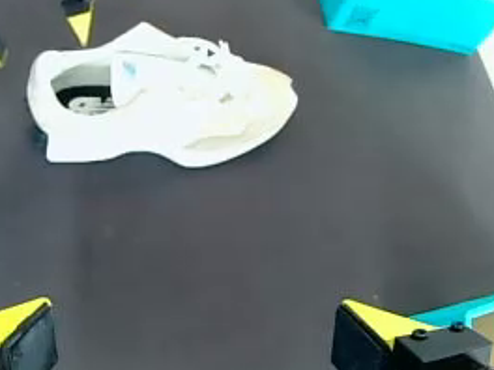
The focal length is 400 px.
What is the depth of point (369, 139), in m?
0.47
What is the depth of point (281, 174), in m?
0.44
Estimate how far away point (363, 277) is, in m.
0.41
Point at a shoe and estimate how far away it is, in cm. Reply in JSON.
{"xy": [161, 98], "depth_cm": 34.9}
